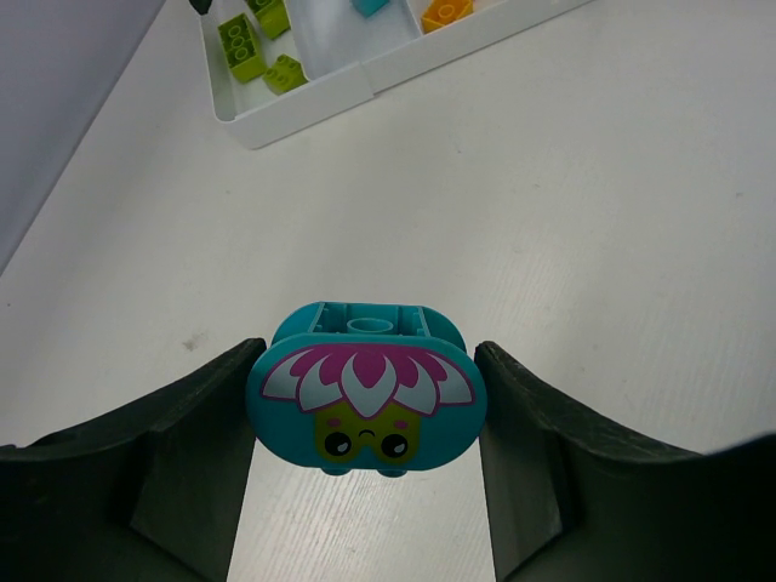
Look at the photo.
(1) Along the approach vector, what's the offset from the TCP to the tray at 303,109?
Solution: About 304 millimetres.
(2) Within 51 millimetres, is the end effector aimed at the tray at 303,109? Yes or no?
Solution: No.
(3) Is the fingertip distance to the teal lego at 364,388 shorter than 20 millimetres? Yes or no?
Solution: No.
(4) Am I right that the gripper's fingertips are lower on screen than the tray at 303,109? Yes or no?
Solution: Yes.
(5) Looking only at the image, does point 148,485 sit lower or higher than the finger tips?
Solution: Lower.
